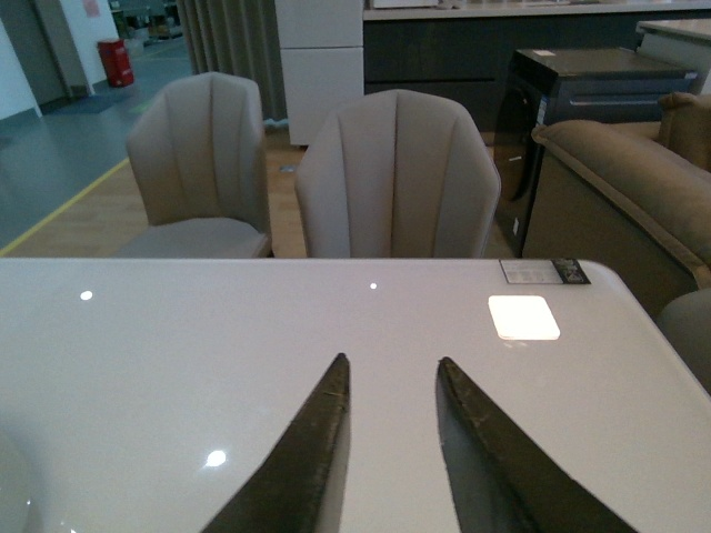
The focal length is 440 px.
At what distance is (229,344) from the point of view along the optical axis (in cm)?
63.2

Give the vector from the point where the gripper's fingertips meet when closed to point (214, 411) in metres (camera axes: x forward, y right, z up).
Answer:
(0.431, -0.177, -0.146)

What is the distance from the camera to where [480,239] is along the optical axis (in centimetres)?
108.1

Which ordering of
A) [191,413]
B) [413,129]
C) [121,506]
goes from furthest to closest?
[413,129]
[191,413]
[121,506]

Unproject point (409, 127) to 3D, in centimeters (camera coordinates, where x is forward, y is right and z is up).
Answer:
(104.4, 12.7, 34.3)

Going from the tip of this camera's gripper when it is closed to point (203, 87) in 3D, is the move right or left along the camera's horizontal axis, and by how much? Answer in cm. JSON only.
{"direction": "left", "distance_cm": 47.3}

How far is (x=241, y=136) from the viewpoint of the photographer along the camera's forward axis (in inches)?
53.10

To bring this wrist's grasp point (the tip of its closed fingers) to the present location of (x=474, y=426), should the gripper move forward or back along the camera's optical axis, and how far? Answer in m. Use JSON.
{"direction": "back", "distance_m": 0.026}

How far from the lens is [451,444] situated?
85 millimetres

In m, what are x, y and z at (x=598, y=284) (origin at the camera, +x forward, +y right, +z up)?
(0.739, 0.407, -0.022)

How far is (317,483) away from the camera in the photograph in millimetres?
63

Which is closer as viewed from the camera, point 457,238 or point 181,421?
point 181,421

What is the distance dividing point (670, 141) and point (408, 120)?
1035 millimetres

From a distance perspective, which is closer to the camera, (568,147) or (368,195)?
(368,195)

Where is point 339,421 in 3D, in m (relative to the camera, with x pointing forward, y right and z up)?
(0.077, -0.003, -0.026)

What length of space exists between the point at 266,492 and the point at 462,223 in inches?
41.88

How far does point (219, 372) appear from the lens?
0.586 metres

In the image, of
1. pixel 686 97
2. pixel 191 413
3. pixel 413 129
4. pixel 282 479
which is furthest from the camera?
pixel 686 97

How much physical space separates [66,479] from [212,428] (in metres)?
0.151

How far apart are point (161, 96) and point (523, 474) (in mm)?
1549

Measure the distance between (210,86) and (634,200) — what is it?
50.11 inches

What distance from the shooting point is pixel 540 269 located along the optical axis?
2.547ft

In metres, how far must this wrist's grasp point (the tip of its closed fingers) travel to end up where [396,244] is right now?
1.092

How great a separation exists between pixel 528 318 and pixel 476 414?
64.1cm

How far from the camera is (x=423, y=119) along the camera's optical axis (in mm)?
1034

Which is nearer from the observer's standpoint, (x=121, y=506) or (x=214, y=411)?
(x=121, y=506)

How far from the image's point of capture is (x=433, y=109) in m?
1.027
